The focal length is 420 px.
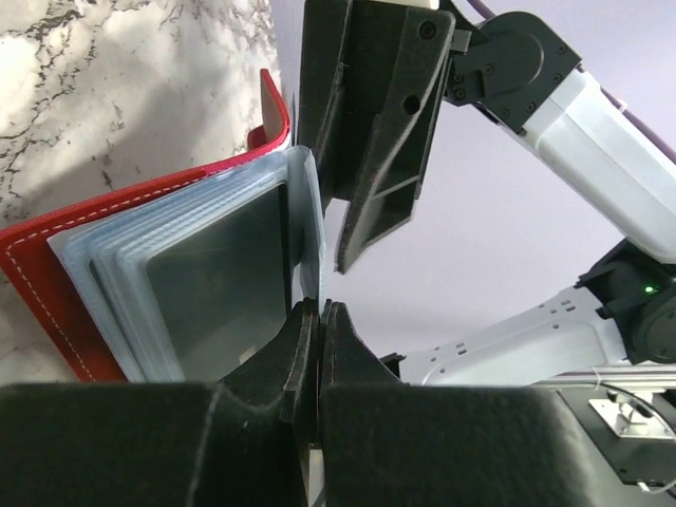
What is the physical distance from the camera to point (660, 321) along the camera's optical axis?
1.064ft

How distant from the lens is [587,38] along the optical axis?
0.50 metres

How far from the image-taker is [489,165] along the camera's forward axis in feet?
1.94

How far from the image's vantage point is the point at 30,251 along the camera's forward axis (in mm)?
110

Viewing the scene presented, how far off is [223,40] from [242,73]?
0.05m

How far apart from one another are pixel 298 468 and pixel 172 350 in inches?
2.97

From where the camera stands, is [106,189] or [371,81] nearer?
[106,189]

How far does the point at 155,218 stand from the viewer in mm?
116

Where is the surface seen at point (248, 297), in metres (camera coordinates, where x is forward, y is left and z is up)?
(0.151, 0.034, -0.014)

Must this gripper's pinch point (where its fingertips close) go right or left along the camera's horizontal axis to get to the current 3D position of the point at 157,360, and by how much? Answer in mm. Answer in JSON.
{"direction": "left", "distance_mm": 50}

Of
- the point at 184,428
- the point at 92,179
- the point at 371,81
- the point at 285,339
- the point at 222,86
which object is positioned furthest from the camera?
the point at 222,86

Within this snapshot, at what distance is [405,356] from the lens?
1.429 feet

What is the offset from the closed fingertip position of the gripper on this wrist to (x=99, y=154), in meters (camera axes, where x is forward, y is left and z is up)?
(0.017, 0.091, 0.061)

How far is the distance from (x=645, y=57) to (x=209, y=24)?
1.720ft

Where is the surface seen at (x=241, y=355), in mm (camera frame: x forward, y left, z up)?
(159, 39, -37)

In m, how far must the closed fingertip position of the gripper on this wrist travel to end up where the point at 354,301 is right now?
0.59

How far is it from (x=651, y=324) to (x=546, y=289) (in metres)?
0.38

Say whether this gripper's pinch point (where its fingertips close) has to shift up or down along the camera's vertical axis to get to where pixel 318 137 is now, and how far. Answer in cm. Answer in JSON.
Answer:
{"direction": "up", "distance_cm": 7.3}

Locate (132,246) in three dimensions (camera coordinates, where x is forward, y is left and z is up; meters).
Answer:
(0.107, 0.054, 0.003)

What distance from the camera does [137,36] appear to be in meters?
0.20

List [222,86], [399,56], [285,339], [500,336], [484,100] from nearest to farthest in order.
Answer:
1. [285,339]
2. [399,56]
3. [484,100]
4. [222,86]
5. [500,336]

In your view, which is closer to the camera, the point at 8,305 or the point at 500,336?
the point at 8,305

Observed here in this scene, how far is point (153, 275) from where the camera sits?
11.2 cm

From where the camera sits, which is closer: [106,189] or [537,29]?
[106,189]

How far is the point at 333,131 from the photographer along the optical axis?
0.20 metres

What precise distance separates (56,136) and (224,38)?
21.6cm

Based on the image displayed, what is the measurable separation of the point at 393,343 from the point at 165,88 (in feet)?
2.13
